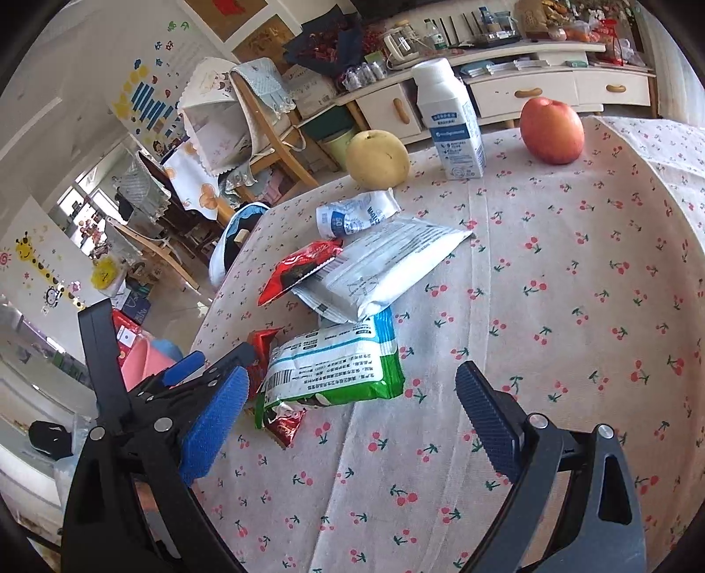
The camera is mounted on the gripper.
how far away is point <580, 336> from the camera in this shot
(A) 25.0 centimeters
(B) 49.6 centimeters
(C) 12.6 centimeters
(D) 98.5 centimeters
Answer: C
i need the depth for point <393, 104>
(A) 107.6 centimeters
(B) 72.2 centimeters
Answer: A
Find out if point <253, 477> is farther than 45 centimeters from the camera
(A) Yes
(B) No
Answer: B
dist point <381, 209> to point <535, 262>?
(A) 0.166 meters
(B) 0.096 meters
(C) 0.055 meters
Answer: A
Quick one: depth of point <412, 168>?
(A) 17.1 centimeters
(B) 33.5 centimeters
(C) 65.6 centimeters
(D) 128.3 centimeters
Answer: B
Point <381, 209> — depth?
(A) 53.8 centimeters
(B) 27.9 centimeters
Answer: B
